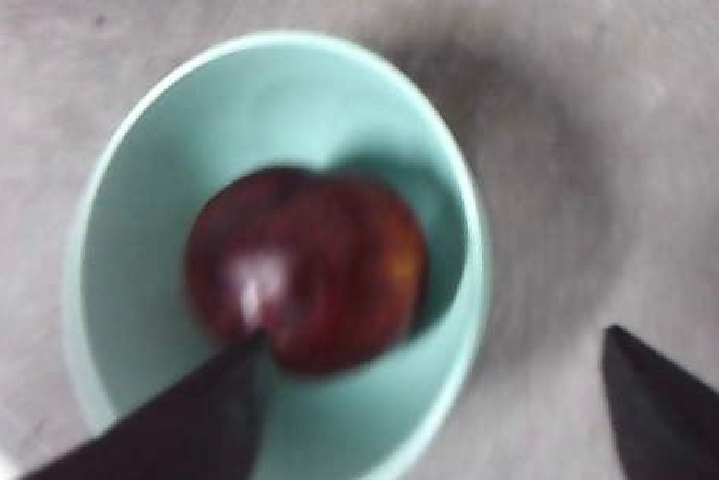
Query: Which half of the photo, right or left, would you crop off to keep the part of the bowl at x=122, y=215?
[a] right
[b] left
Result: [a]
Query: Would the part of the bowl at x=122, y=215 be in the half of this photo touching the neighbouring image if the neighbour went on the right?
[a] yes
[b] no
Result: [b]
